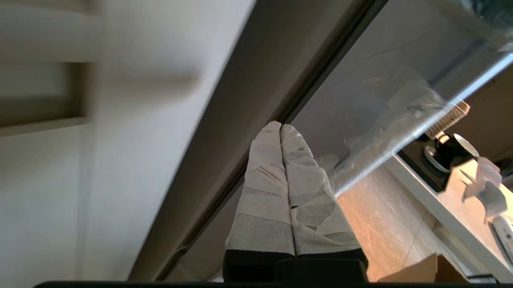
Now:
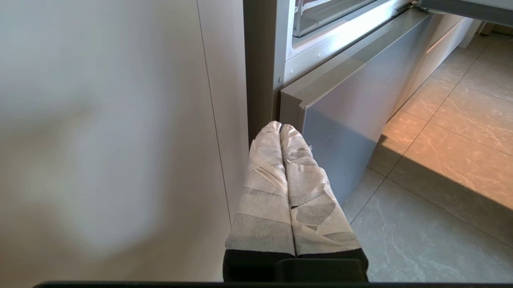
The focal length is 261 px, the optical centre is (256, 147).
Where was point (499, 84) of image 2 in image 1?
[386, 188]
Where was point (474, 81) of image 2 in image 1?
[372, 179]
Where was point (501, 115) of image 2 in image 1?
[380, 217]
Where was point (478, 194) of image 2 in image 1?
out of view
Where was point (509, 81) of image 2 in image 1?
[393, 188]
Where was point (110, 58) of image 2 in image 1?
out of view
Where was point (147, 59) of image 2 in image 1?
out of view
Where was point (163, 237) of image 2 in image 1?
out of view
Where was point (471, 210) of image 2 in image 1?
out of view
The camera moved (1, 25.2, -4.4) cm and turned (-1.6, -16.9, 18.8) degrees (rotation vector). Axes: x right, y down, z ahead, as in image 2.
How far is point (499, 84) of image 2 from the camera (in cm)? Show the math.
In image 1: (386, 188)
Lens distortion: small
With the camera's turn undone = (386, 188) rotated by (1.6, 16.9, -18.8) degrees = (508, 121)
Shift in y = 121 - 84 = 37 px
Pixels from centre = 121 - 147 = -26 px
Depth = (focal length · move down - pixels from centre · move ahead) / shift = (261 · 25.2 - (-26) · (-4.4)) / 37 = (6577.2 - 114.4) / 37 = 6462.8 / 37 = 174.7 cm
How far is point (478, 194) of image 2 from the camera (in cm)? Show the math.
In image 1: out of view, so can't triangulate
Depth by eye ≈ 115.4 cm
